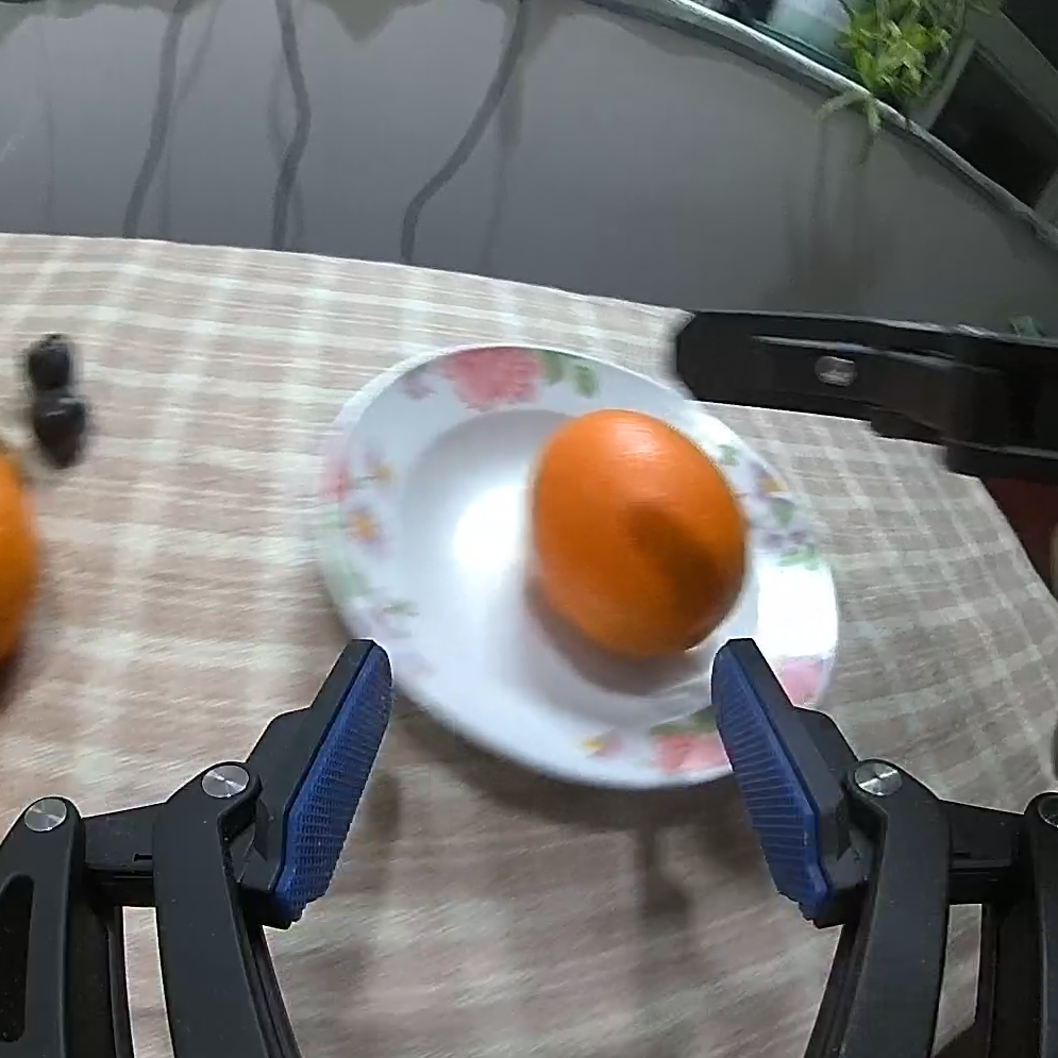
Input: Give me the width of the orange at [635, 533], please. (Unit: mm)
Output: My estimate is 65 millimetres.
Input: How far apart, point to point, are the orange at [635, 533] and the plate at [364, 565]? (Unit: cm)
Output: About 7.6 centimetres.
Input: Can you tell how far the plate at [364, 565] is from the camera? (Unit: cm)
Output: I'd estimate 17.7 centimetres.
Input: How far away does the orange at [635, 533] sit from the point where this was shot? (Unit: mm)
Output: Maybe 182 millimetres.
